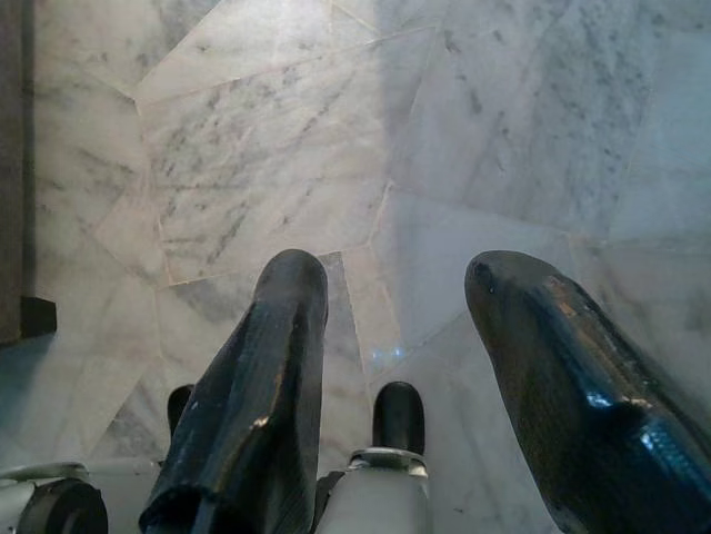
The spot at (x=637, y=156) and the spot at (x=56, y=302): which is further from the camera?
The spot at (x=56, y=302).
The spot at (x=186, y=289) vs the spot at (x=646, y=245), which is nearer the lens?
The spot at (x=646, y=245).
how far away is the spot at (x=646, y=245) from the spot at (x=400, y=392)
No need to be exact. Write numbers in words.
Forty centimetres.
Checking: how far is the spot at (x=70, y=300) from my camera right now? No need to be exact. Write numbers in words.
Seventy-six centimetres.
I'd like the distance from the camera to the spot at (x=521, y=43). No need to be exact. Write numbers in words.
Sixty-seven centimetres.
Straight-line distance, the spot at (x=521, y=43) to the spot at (x=186, y=289)? No need to be exact. Write numbers in words.
Sixty-four centimetres.
what depth is the spot at (x=400, y=392) at
No need to be exact. Write numbers in words.
Sixty-four centimetres.
